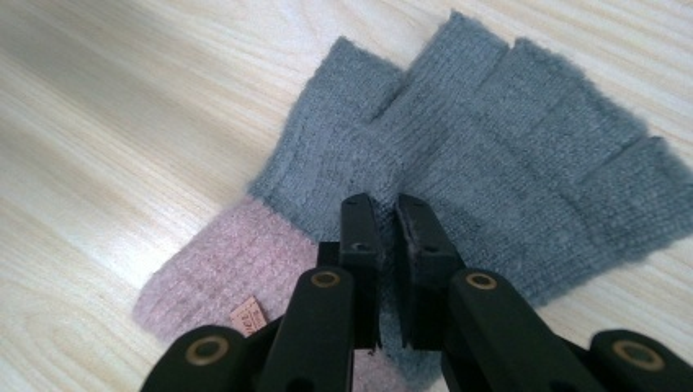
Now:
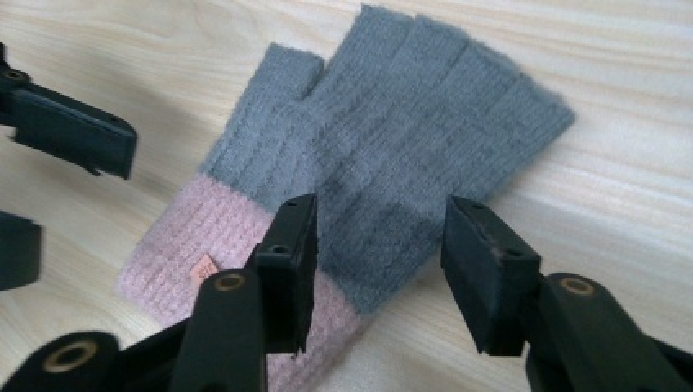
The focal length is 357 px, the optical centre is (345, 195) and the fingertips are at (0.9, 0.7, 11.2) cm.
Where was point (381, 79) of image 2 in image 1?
[460, 116]
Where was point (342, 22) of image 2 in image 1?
[405, 28]
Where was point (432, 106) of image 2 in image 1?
[512, 163]
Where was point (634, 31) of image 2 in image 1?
out of view
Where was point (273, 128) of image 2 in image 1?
[335, 156]
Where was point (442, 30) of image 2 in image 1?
[547, 61]
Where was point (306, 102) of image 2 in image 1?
[375, 125]
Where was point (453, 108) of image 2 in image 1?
[539, 168]
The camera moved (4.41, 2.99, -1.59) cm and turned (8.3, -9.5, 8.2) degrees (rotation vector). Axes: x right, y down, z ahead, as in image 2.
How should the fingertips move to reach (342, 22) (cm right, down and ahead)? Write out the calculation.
Match in image 1: (405, 28)
Lens distortion: small
Corrected for the turn = (405, 28) rotated by (-8.3, 9.5, -8.2) degrees = (442, 72)
Disparity in x = 442 - 342 = 100 px
Pixels from centre = 442 - 345 = 97 px
Depth = (focal length * move right - pixels from centre * move ahead) / disparity = (357 * 4.41 - 97 * (-1.59)) / 100 = (1574.37 - (-154.23)) / 100 = 1728.6 / 100 = 17.3 cm
Right of the camera = (x - centre x) * depth / focal length = (342 - 345) * 17.3 / 357 = -0.1 cm
Down from the camera = (y - centre y) * depth / focal length = (22 - 195) * 17.3 / 357 = -8.4 cm
From the fingertips = (right, down, depth) - fingertips = (-0.1, -8.4, 17.3) - (0.9, 0.7, 11.2) = (-1.0, -9.1, 6.1) cm
Between the fingers? no
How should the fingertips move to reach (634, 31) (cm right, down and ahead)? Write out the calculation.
Match in image 1: out of view, so can't triangulate
Depth by eye ~ 13.0 cm
Right of the camera = (x - centre x) * depth / focal length = (634 - 345) * 13.0 / 357 = 10.5 cm
Down from the camera = (y - centre y) * depth / focal length = (31 - 195) * 13.0 / 357 = -6.0 cm
From the fingertips = (right, down, depth) - fingertips = (10.5, -6.0, 13.0) - (0.9, 0.7, 11.2) = (9.6, -6.7, 1.8) cm
Between the fingers? no
